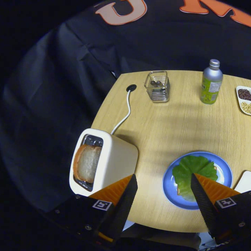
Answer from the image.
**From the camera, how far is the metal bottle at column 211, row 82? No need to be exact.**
23 cm

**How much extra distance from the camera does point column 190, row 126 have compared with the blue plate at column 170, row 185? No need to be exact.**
6 cm

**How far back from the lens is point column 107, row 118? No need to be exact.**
54 cm

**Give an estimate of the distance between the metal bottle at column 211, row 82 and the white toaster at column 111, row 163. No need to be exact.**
36 cm

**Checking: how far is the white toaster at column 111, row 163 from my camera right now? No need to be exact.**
25 cm

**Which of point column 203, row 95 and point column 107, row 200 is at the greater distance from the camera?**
point column 203, row 95

